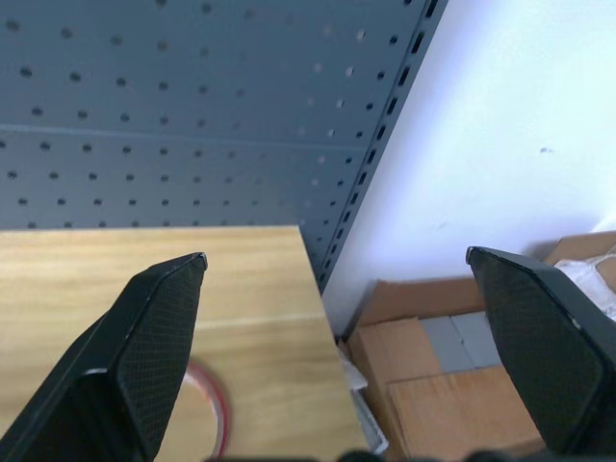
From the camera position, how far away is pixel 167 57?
22.6 cm

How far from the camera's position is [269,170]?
314 millimetres

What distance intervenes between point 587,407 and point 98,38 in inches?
10.19

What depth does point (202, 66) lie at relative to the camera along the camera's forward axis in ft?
0.77

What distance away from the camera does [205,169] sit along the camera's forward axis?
298 millimetres

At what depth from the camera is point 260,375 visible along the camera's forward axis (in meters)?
0.26

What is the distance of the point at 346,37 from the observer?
0.24 meters

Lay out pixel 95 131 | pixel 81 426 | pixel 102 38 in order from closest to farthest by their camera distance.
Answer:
pixel 81 426
pixel 102 38
pixel 95 131

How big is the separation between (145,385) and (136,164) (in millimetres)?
245

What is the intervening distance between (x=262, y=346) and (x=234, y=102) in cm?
17.4

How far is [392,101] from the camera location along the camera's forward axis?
293mm

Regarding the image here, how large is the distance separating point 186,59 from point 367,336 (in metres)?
0.63

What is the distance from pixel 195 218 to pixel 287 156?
0.329 feet

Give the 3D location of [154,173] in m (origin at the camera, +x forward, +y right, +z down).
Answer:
(0.290, -0.113, -0.042)

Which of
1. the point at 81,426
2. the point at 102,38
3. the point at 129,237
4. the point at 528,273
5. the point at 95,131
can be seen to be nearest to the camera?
the point at 81,426

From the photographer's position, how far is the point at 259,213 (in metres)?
0.35

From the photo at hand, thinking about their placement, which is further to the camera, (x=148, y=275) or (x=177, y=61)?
(x=177, y=61)

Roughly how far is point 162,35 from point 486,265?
212mm

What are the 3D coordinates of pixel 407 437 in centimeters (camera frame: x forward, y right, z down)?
(62.2, 17.3, 34.5)

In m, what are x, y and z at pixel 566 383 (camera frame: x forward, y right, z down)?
(0.067, 0.047, 0.028)

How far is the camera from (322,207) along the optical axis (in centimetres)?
37.0

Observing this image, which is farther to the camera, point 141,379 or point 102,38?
point 102,38

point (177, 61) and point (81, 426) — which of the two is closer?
point (81, 426)
